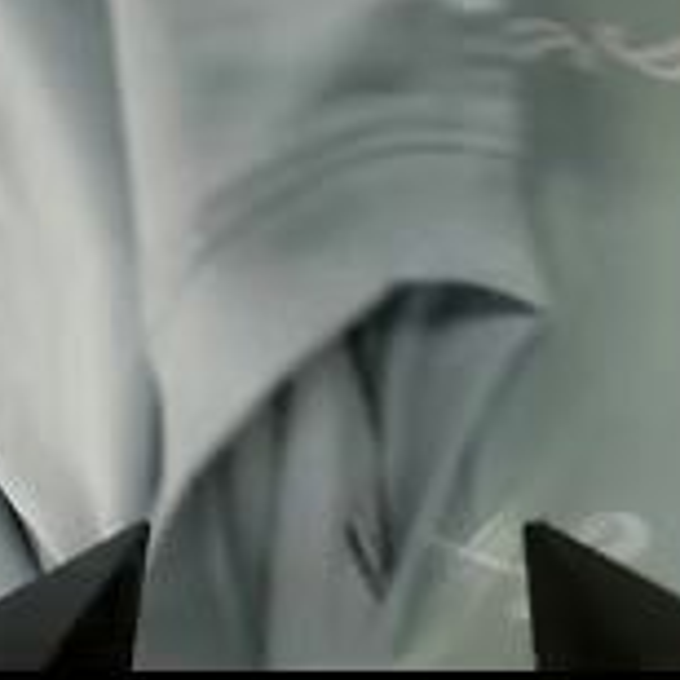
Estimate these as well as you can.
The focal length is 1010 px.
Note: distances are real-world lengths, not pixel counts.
The direct distance between the spot at (611, 457) and the spot at (651, 337) works out to 3 cm.
Between the spot at (602, 545) and the spot at (562, 540), the distance is 5 cm.
The distance between the lens and the spot at (602, 545) is 23 cm.
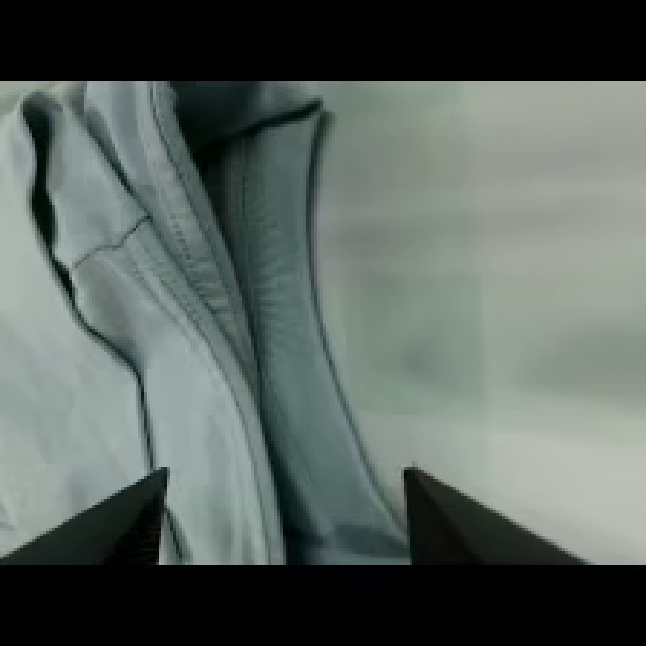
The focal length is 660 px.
The direct distance between the spot at (260, 315) and the spot at (359, 321) works out to 4 cm.
Between the spot at (272, 344) and the spot at (500, 356), the distance is 8 cm.
The distance between the lens and the spot at (284, 174) is 20 cm.
